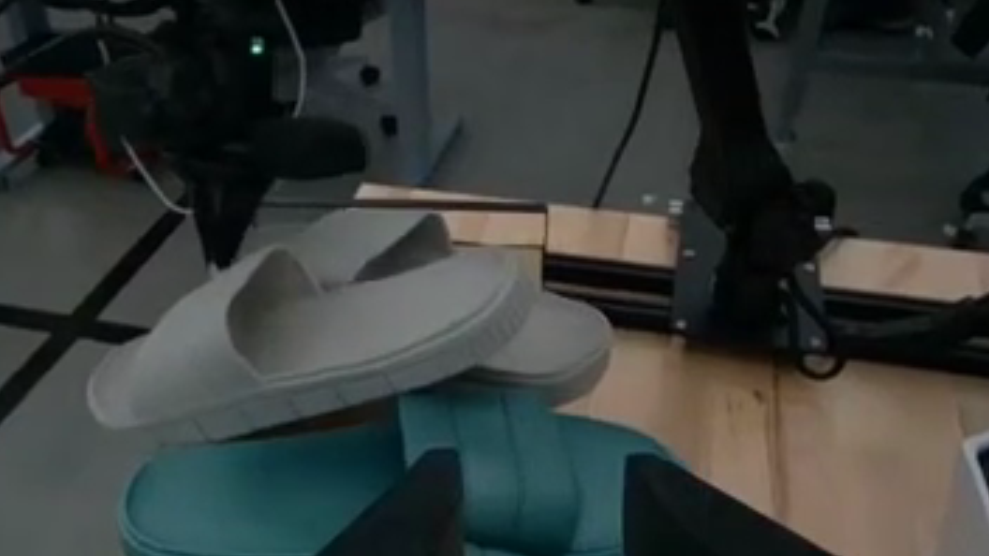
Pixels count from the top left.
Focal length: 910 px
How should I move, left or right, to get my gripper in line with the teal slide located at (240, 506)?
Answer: left
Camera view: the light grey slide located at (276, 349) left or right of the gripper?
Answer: left
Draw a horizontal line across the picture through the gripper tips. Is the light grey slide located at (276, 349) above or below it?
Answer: above
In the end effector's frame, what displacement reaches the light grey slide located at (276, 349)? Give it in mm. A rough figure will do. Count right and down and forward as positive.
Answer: (-107, +108, +346)
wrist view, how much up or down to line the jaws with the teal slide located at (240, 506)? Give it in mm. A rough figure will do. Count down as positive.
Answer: +157
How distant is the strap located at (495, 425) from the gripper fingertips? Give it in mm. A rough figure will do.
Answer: 314
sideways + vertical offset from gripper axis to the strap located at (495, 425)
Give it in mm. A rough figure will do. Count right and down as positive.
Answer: (+5, +124)
